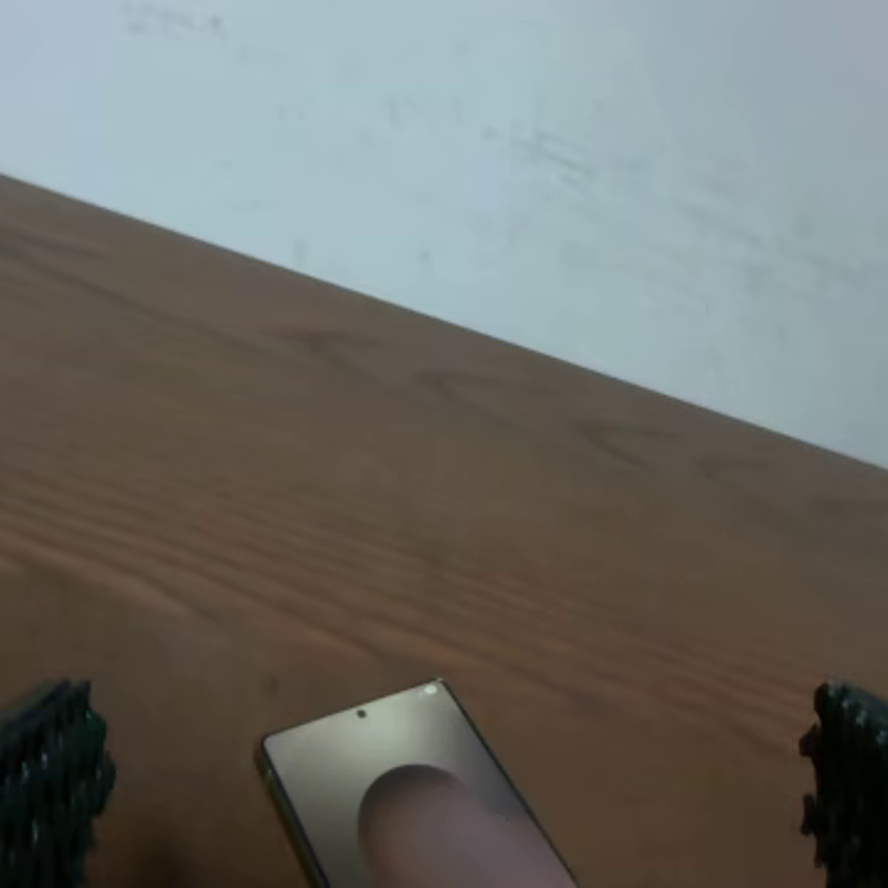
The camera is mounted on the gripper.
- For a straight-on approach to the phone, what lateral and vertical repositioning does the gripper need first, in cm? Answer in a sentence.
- Shift 2.2 centimetres to the left and 14.8 centimetres down.
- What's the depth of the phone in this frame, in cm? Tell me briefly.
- Somewhere near 25.9 centimetres.
